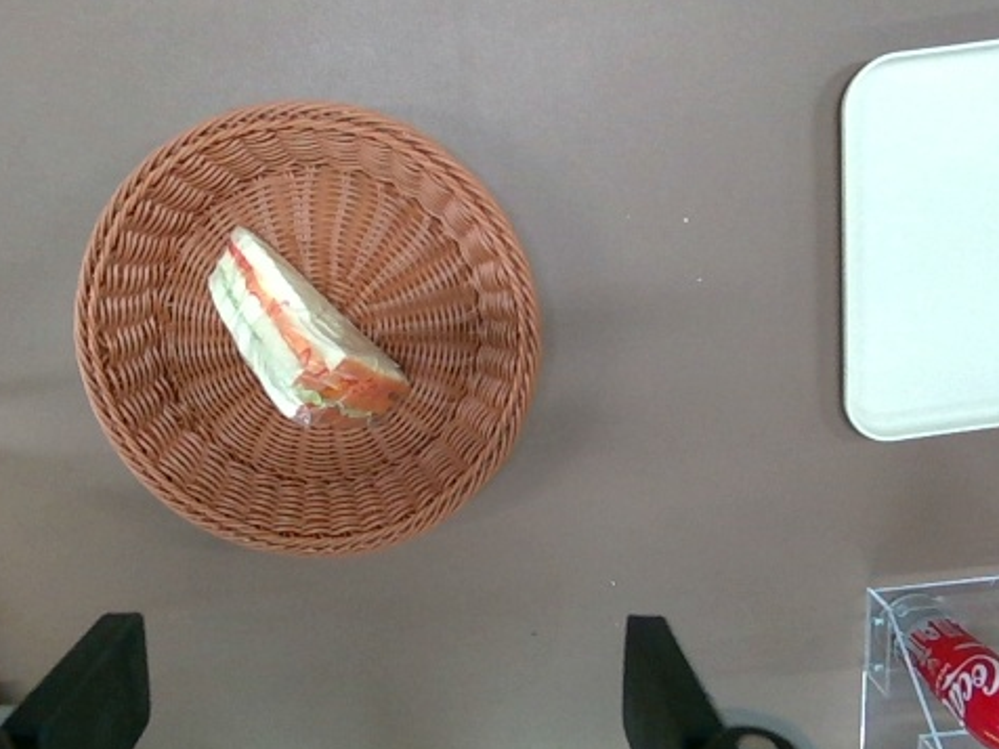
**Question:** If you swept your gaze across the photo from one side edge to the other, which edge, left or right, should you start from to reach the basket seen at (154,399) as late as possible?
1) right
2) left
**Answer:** 1

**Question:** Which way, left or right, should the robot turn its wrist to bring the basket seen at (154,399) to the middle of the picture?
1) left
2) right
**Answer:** 1

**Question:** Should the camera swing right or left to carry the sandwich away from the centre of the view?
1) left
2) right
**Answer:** 2

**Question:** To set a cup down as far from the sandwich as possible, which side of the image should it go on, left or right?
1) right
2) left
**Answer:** 1

